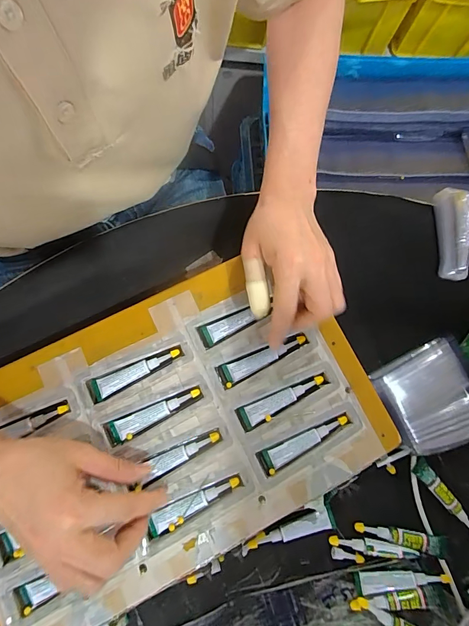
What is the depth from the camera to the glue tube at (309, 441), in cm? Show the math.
Edges: (261, 466), (350, 421)
True span across the view ≈ 9.2 cm
Span in pixels = √((350 − 261)² + (466 − 421)²) = 100 px
Focal length ≈ 360 px
Distance = focal length × true span ÷ span in pixels = 360 × 9.2 ÷ 100 = 33.1 cm
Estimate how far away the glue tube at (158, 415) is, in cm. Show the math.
Edges: (106, 436), (203, 396)
True span across the view ≈ 9.7 cm
Span in pixels = √((203 − 106)² + (436 − 396)²) = 105 px
Distance = focal length × true span ÷ span in pixels = 360 × 9.7 ÷ 105 = 33.3 cm
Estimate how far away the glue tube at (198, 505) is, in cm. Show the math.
Edges: (148, 532), (241, 478)
True span across the view ≈ 9.5 cm
Span in pixels = √((241 − 148)² + (532 − 478)²) = 108 px
Distance = focal length × true span ÷ span in pixels = 360 × 9.5 ÷ 108 = 31.7 cm
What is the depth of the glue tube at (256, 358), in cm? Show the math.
Edges: (219, 379), (306, 336)
True span across the view ≈ 9.3 cm
Span in pixels = √((306 − 219)² + (379 − 336)²) = 97 px
Distance = focal length × true span ÷ span in pixels = 360 × 9.3 ÷ 97 = 34.5 cm
